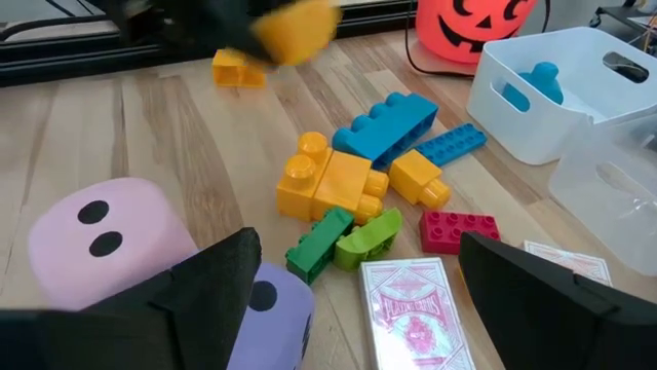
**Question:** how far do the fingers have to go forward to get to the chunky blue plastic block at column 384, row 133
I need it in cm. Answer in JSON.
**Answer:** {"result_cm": 24.8}

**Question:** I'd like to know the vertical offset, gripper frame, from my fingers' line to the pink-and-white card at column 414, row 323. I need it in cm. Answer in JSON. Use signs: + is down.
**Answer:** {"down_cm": 11.7}

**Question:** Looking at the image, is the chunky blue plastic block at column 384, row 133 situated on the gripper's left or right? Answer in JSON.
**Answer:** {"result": "right"}

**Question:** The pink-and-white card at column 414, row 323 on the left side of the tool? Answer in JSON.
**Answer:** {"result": false}

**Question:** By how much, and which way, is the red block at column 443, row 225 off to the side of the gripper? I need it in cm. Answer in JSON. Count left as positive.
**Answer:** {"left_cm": -8.9}

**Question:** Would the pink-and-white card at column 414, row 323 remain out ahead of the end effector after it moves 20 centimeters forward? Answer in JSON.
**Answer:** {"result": false}

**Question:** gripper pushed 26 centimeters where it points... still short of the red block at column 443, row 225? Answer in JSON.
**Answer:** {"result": false}

